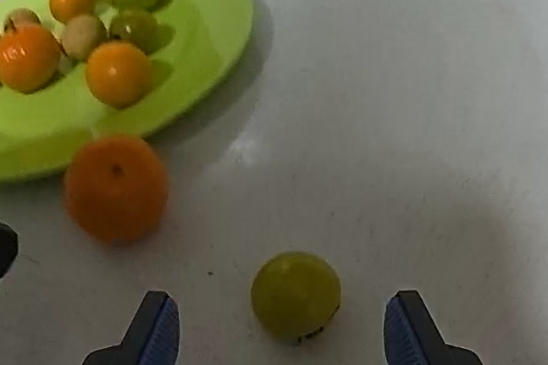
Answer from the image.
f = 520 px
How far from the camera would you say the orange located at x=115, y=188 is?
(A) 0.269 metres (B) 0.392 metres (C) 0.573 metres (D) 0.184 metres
(D) 0.184 metres

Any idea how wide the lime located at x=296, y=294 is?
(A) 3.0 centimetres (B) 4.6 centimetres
(A) 3.0 centimetres

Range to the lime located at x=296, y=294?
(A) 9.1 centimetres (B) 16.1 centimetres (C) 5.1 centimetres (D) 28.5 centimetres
(B) 16.1 centimetres

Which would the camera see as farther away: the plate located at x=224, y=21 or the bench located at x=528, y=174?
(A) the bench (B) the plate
(B) the plate

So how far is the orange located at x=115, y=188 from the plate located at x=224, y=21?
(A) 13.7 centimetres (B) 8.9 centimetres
(A) 13.7 centimetres

